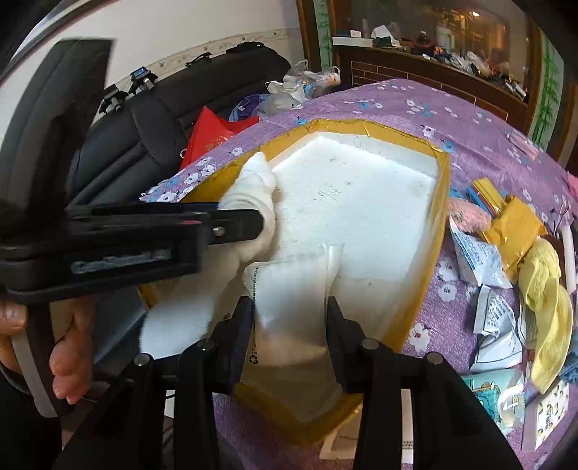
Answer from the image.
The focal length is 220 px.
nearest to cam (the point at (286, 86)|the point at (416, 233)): the point at (416, 233)
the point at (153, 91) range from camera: 73 centimeters
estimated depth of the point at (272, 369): 11 centimeters
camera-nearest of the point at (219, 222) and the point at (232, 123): the point at (219, 222)
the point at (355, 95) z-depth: 39 centimeters
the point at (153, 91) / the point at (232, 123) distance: 48 centimeters
